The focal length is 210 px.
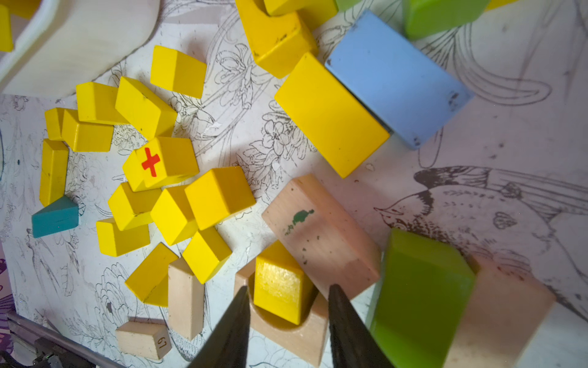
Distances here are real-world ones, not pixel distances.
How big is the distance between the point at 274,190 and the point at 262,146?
0.030 metres

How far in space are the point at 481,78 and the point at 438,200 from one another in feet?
0.179

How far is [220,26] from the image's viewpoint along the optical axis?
0.493ft

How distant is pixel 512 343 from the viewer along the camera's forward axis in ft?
0.283

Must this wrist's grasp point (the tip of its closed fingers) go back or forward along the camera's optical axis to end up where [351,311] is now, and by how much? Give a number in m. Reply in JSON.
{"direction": "back", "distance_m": 0.018}

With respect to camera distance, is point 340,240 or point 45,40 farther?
point 45,40

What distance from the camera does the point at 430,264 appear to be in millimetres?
82

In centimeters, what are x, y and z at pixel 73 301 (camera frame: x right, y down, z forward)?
(-32.8, 17.3, 31.6)

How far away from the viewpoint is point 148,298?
0.182m

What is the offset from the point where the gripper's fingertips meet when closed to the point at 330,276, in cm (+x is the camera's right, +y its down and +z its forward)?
(2.0, -0.6, 0.7)

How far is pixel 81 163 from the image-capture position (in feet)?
0.859

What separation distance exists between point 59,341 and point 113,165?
355mm

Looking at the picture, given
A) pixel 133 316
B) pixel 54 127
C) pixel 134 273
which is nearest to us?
pixel 134 273

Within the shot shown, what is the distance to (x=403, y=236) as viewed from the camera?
0.340 feet

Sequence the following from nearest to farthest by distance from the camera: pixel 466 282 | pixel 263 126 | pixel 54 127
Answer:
pixel 466 282 < pixel 263 126 < pixel 54 127

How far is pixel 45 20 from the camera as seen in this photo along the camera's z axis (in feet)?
0.414

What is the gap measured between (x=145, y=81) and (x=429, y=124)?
227 mm

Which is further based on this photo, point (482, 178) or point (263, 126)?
point (263, 126)

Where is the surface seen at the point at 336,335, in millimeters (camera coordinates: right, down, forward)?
(19, 57, 81)

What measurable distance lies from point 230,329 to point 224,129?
0.409 feet

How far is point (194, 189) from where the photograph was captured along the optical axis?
13.7 centimetres

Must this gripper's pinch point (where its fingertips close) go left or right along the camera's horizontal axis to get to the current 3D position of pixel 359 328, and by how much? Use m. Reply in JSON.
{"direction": "right", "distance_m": 0.023}

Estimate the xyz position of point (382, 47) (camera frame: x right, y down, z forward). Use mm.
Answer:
(43, -57, 95)

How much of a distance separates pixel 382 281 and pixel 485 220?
0.057 metres

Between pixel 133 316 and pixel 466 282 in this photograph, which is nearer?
pixel 466 282

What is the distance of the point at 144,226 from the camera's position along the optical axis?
209 millimetres

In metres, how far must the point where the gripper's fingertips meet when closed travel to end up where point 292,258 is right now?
0.025
